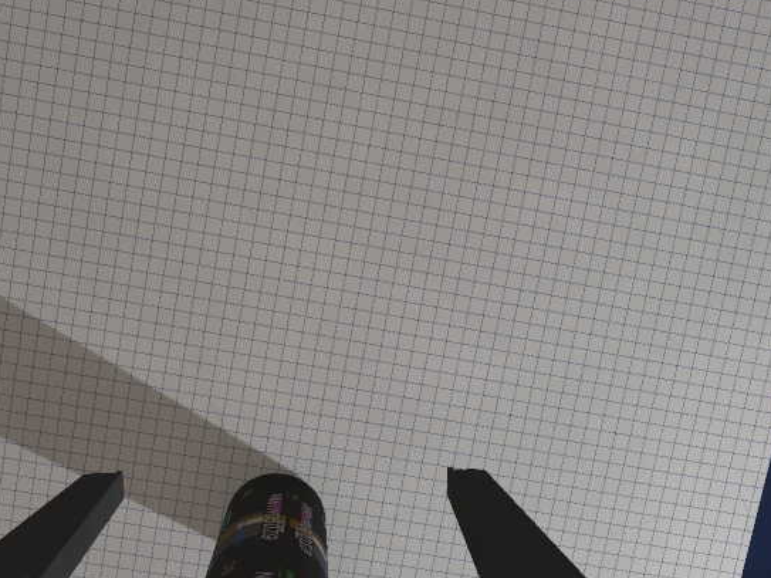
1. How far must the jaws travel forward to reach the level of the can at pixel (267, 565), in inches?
~3.7 inches
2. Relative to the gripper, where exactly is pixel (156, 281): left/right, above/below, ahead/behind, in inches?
left: 3.2 inches, then up: 0.6 inches, then forward: 7.7 inches
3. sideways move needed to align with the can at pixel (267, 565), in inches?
left: 0.6 inches
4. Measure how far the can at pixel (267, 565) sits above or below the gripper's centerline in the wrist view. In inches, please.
down: 3.1 inches
